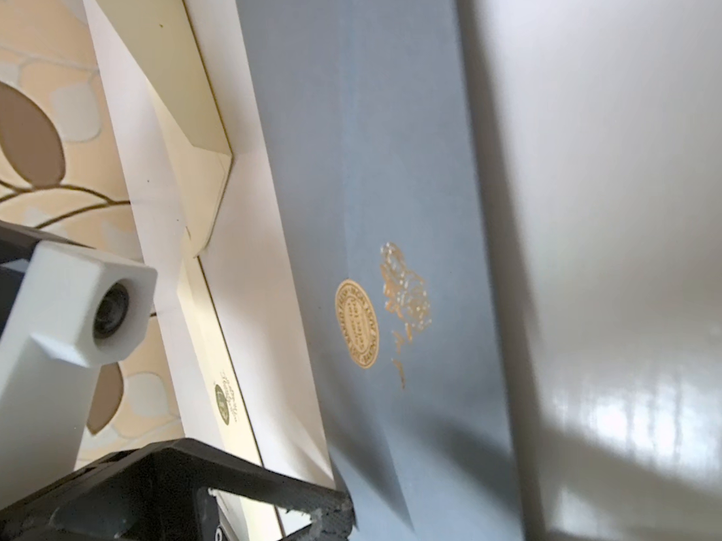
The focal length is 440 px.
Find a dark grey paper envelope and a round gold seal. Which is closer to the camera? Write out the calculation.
Dark grey paper envelope: at (348, 12), depth ≈ 10.4 cm
Round gold seal: at (357, 316), depth ≈ 13.9 cm
Depths: 10.4 < 13.9
Answer: dark grey paper envelope
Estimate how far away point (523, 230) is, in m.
0.082
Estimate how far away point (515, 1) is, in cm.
7.1
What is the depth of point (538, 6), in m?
0.069
